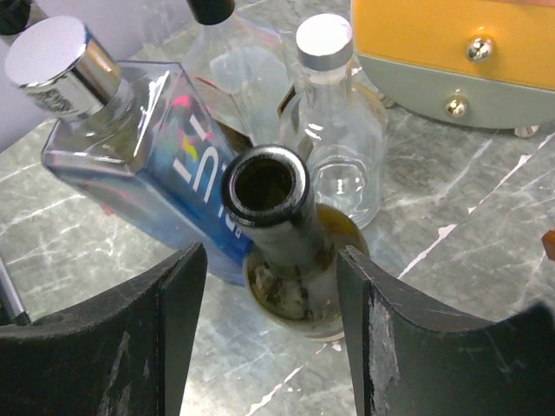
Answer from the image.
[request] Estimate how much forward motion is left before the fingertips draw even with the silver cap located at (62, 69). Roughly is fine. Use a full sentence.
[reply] In the pointing direction, the distance still to close between the jaws and the silver cap located at (62, 69) is 4 centimetres.
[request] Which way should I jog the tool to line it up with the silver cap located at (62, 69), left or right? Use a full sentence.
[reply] To center on the silver cap located at (62, 69), the arm must translate left.
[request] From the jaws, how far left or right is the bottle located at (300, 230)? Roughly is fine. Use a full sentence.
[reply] The horizontal offset in the image from the tool tip to the bottle located at (300, 230) is 1 centimetre to the right.
